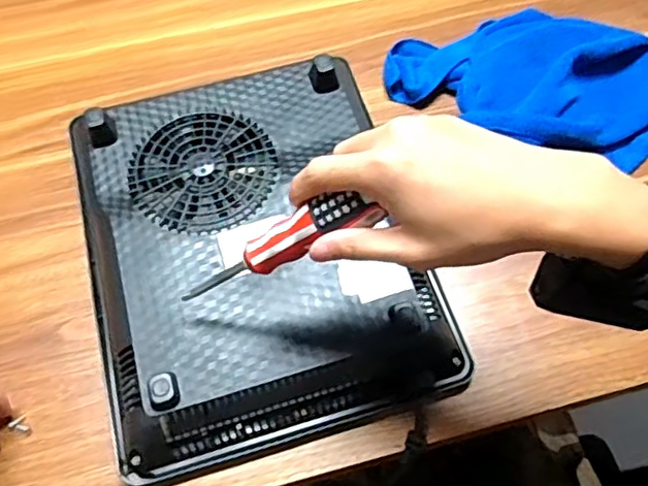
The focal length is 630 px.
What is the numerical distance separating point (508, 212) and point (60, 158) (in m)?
0.452

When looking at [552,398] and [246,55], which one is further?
[246,55]

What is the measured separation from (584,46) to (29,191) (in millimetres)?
538

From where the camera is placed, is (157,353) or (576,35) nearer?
(157,353)

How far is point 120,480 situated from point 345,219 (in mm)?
269

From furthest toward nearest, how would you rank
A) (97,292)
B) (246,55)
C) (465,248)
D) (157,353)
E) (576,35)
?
(246,55) > (576,35) > (97,292) > (157,353) > (465,248)

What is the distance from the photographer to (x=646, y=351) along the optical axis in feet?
1.679

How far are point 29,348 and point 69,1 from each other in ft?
1.320

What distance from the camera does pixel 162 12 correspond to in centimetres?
69.3

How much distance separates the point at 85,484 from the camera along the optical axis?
464 mm

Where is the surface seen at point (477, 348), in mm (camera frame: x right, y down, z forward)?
(124, 85, 508)

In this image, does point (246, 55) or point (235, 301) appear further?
point (246, 55)

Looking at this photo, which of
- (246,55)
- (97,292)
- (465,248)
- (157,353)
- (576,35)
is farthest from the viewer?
(246,55)

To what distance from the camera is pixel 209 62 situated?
2.245 ft

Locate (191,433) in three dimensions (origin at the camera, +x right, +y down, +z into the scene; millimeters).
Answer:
(-94, 135, 450)

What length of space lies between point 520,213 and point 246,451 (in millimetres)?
281

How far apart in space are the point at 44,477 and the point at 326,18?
20.23 inches

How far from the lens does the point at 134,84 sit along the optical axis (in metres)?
0.669

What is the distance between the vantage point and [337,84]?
0.578 meters

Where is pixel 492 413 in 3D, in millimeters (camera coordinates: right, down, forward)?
(131, 132, 488)

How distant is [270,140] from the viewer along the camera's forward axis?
1.818 feet

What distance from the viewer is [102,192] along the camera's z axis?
0.533 metres

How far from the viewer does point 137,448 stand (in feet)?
1.458
